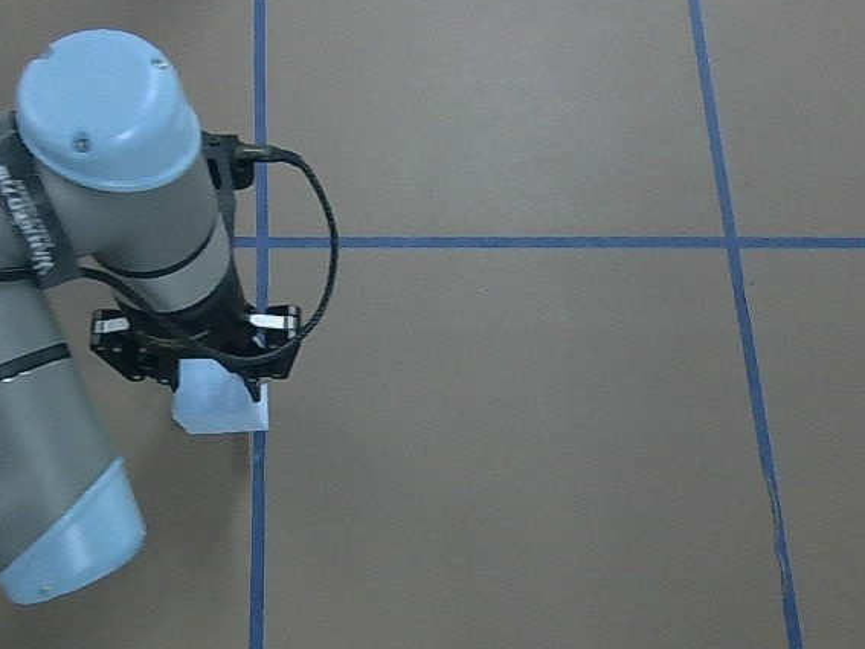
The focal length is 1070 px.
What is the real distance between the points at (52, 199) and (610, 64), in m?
0.654
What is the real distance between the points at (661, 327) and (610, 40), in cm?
28.5
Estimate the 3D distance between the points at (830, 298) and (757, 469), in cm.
17.2
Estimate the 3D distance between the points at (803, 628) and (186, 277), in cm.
54.3
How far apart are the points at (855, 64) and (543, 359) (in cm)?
42.5
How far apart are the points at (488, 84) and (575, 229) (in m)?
0.160
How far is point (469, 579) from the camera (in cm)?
79.8
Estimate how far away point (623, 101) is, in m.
0.953
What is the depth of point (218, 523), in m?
0.816
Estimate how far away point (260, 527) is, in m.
0.817
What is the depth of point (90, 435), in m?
0.516
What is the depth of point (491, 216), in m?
0.907
